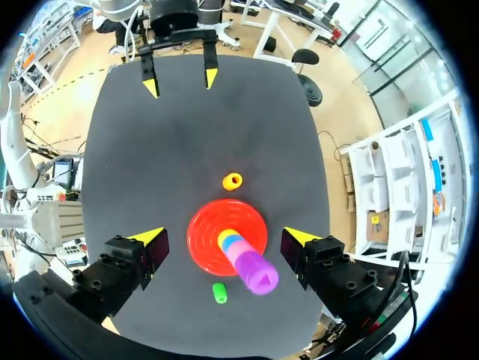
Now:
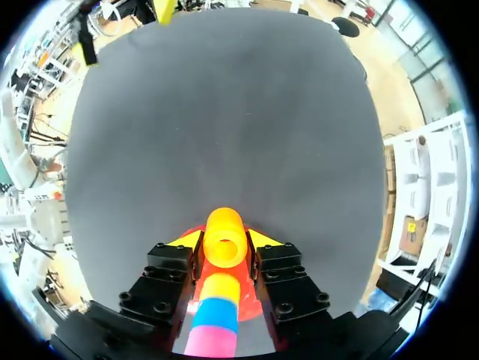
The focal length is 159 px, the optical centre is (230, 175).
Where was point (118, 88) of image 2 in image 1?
[142, 109]
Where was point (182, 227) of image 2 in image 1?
[201, 204]
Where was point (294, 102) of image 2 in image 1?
[263, 130]
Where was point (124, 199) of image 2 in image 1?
[155, 190]
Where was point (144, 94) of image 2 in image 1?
[168, 117]
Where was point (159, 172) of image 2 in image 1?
[185, 170]
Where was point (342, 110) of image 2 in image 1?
[292, 133]
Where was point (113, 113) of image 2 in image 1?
[141, 128]
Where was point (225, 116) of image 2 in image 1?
[225, 138]
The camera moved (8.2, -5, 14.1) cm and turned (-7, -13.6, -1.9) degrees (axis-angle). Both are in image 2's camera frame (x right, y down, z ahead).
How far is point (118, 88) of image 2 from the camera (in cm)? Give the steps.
Same point in image 1: (142, 109)
Lens distortion: too large to triangulate
Depth ≈ 21.7 cm
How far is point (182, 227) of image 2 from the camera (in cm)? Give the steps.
Same point in image 1: (201, 204)
Lens distortion: small
Corrected for the turn = (201, 204) rotated by (7, 13.6, 1.9) degrees = (239, 184)
Parallax in x = 239 - 182 = 57 px
Pixels from centre = 239 - 230 = 9 px
Depth = (focal length * move right - pixels from centre * move ahead) / parallax = (159 * 8.2 - 9 * 14.1) / 57 = (1303.8 - 126.9) / 57 = 1176.9 / 57 = 20.6 cm
